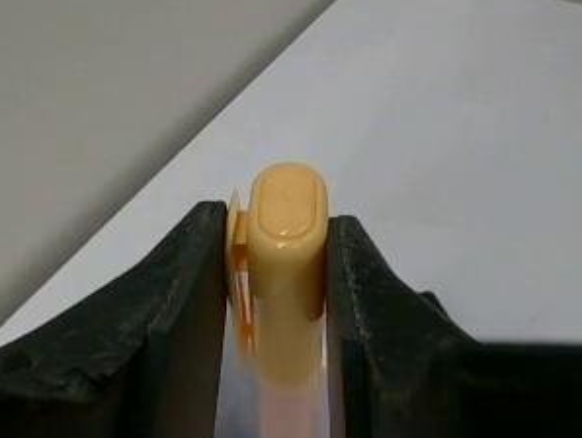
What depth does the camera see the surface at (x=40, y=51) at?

392 mm

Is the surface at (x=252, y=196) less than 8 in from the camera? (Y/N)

Y

